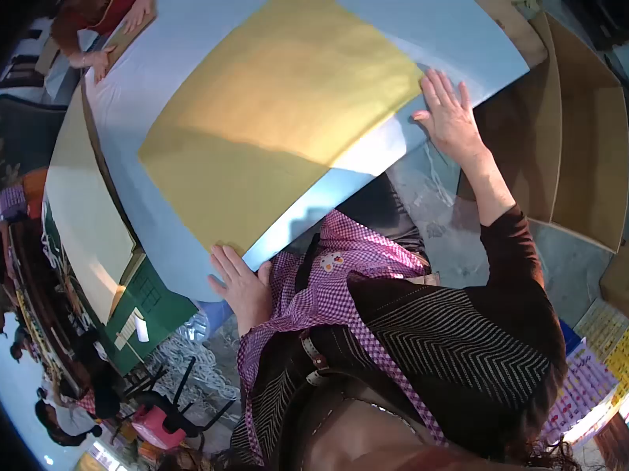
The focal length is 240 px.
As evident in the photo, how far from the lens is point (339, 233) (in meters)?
0.466

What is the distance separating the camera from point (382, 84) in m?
0.324

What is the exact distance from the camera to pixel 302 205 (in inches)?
15.30

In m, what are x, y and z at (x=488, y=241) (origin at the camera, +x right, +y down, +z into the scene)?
(0.271, 0.009, 0.308)

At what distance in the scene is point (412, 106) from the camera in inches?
12.76

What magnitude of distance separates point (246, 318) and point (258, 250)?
12.2cm

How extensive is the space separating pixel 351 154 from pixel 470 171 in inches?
7.31

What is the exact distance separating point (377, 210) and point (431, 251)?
546 millimetres

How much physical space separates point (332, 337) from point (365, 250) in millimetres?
224

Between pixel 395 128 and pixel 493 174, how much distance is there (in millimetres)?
168

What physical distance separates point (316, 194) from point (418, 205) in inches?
23.51

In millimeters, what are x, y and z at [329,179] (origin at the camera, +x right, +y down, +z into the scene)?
(22, -87, 371)

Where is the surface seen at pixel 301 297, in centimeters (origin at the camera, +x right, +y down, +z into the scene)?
(-2.0, 8.6, 33.2)

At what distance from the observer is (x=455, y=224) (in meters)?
0.836

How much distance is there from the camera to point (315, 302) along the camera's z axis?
0.985 feet

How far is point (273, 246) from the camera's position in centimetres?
41.7

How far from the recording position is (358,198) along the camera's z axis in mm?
454

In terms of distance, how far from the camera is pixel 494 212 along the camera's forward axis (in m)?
0.284
